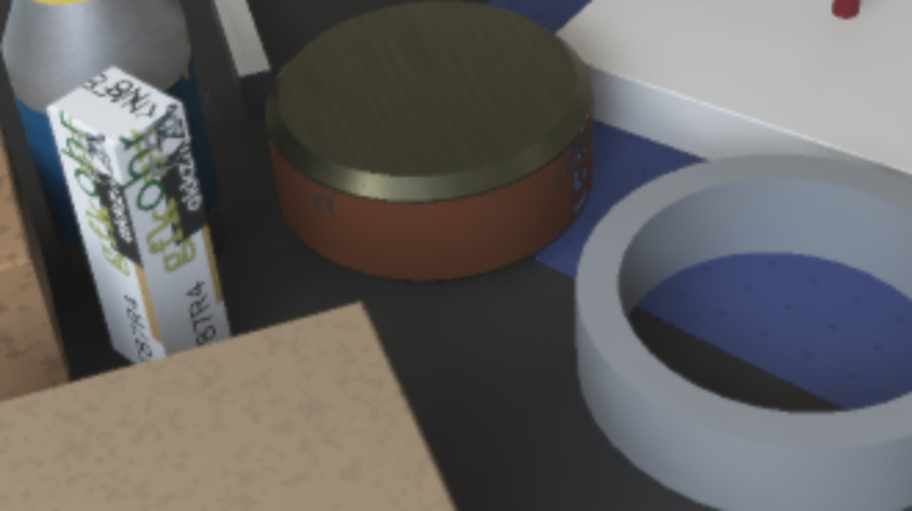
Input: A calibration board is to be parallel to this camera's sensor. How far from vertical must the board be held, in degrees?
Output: around 42 degrees
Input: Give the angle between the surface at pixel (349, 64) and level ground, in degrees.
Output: around 0 degrees
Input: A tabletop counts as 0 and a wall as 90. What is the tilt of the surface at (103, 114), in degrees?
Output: around 1 degree
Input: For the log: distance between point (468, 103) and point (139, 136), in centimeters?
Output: around 9.8 centimetres
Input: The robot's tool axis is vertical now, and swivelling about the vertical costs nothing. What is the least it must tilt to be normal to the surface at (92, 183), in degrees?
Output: around 90 degrees
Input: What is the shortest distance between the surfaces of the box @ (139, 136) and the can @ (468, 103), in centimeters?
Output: around 3.4 centimetres
